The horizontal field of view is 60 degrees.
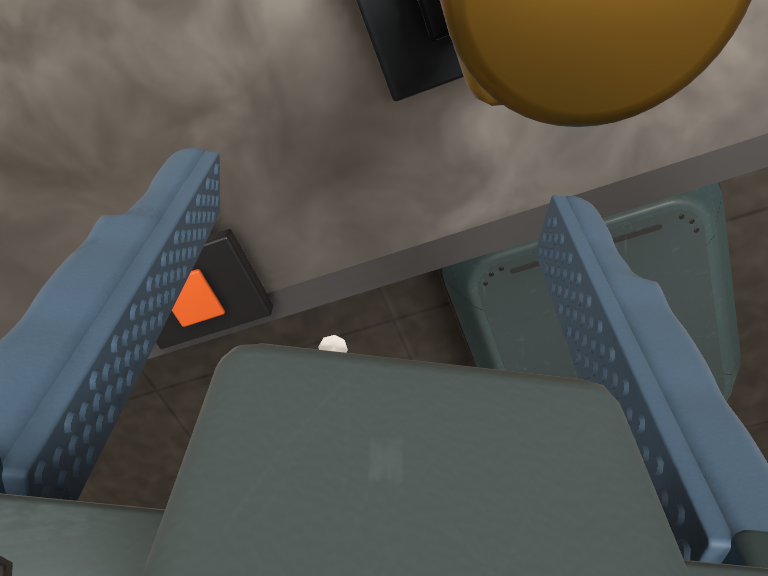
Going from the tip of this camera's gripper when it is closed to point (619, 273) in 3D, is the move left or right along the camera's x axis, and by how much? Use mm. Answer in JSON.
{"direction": "right", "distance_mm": 47}

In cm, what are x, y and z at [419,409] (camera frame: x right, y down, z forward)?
(0.2, 0.8, 4.7)

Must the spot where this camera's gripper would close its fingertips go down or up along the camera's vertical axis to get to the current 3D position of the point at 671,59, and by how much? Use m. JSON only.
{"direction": "up", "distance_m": 0.021}

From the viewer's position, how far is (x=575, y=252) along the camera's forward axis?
0.142 m

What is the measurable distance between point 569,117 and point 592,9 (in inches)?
0.77

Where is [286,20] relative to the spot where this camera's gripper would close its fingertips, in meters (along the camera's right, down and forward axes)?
(-0.048, -0.112, 0.164)

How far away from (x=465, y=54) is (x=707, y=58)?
44mm

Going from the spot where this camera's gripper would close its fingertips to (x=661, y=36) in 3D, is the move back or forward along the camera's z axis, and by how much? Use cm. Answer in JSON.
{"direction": "back", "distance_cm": 4.7}

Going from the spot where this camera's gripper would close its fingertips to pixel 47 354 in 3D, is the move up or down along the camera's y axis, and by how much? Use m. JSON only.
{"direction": "down", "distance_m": 0.030}

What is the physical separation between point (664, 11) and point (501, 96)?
3.1 cm

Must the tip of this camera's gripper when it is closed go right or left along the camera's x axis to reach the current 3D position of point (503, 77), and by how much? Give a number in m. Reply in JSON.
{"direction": "right", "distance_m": 0.022}

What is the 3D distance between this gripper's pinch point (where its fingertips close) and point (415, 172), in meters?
0.213

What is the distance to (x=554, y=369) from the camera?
1.210 m

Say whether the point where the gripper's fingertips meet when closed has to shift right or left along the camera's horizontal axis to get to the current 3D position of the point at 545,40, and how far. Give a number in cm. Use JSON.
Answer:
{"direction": "right", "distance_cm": 2.9}

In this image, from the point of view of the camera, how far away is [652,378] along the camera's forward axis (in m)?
0.107

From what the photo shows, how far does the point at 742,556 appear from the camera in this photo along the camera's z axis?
0.079 metres

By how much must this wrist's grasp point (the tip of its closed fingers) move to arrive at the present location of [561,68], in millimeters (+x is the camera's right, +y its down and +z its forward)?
(33, -19, -44)

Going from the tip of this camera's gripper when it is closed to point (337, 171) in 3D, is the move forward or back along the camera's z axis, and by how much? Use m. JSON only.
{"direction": "forward", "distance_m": 0.207}

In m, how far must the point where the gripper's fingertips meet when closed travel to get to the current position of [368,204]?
0.220

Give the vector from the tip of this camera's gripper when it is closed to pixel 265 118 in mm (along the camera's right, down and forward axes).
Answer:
(-63, -70, 191)
